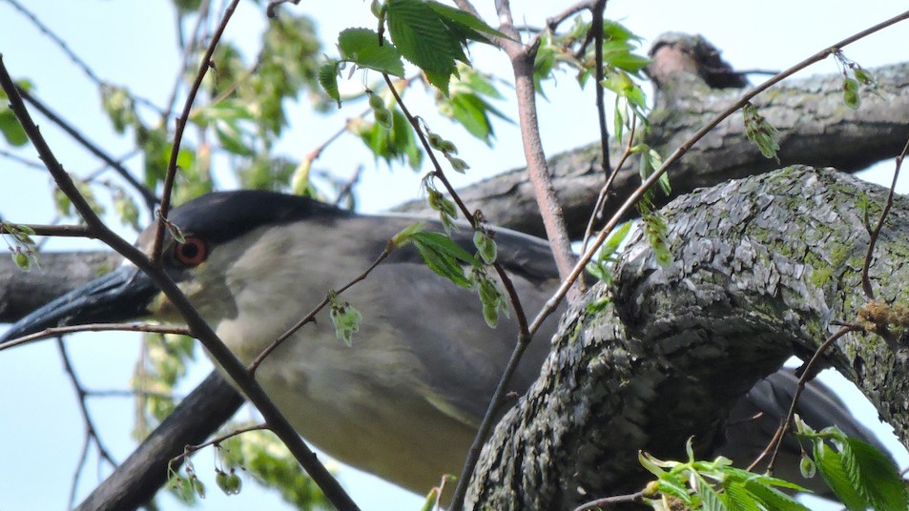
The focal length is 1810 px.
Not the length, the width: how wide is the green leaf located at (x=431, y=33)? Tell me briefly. 3.8 centimeters or so.
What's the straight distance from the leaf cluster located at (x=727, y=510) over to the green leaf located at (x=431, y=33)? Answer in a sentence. They're about 31.0 centimeters apart.
